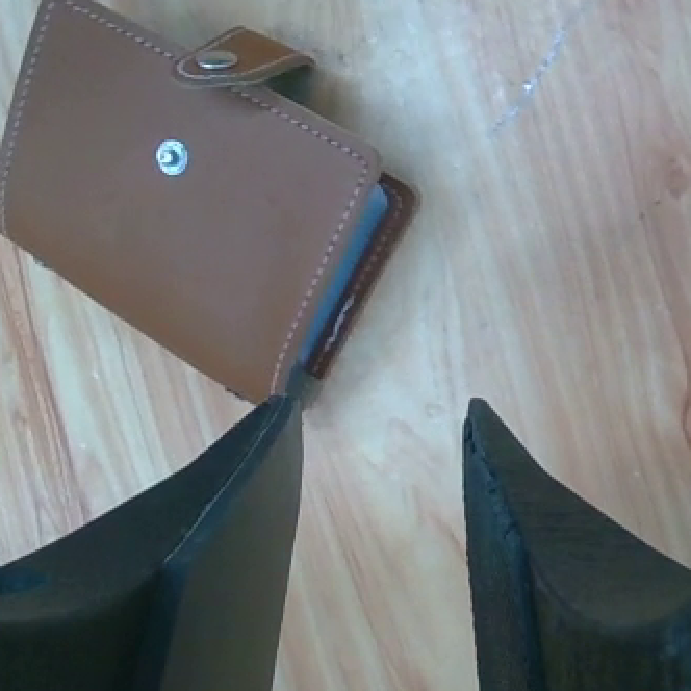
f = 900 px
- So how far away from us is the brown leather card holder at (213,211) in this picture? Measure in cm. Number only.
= 22.1
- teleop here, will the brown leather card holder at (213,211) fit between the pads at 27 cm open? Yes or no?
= yes
